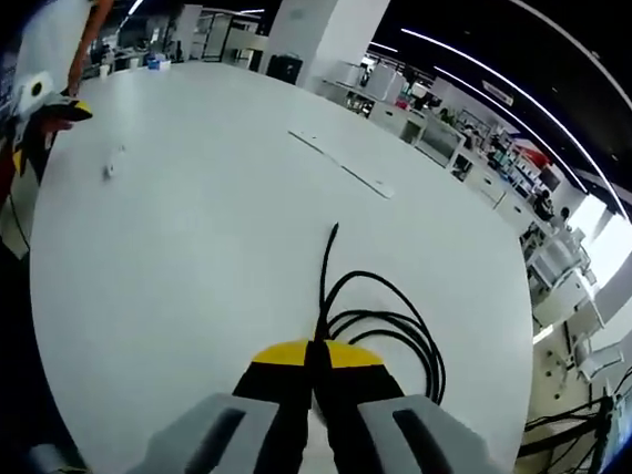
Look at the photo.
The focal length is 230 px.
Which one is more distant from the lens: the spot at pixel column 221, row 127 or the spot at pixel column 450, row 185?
spot at pixel column 450, row 185
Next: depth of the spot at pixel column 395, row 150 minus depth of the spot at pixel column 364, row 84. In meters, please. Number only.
-1.608
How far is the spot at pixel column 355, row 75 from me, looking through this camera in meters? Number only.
2.291
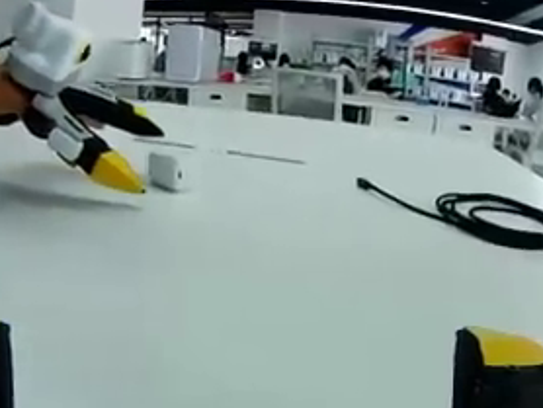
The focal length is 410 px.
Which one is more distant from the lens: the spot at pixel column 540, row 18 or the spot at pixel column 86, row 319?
spot at pixel column 540, row 18
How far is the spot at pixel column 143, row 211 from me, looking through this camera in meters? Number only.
0.355
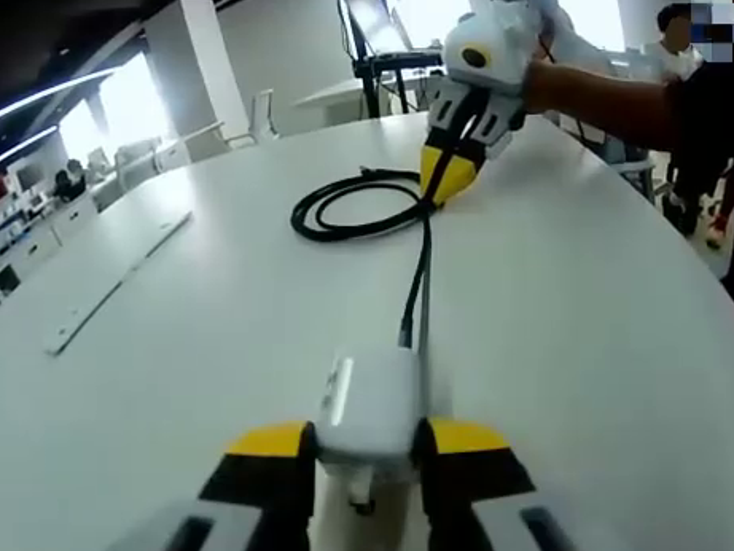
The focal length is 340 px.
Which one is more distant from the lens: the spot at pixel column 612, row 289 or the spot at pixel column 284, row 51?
spot at pixel column 284, row 51
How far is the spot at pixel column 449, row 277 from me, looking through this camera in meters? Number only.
0.217
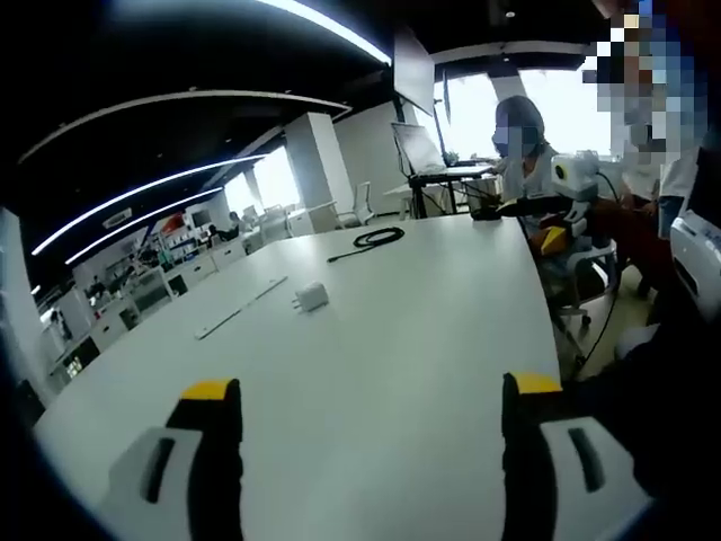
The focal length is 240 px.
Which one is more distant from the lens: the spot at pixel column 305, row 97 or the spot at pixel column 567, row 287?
spot at pixel column 305, row 97
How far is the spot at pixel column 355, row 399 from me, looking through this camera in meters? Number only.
0.209
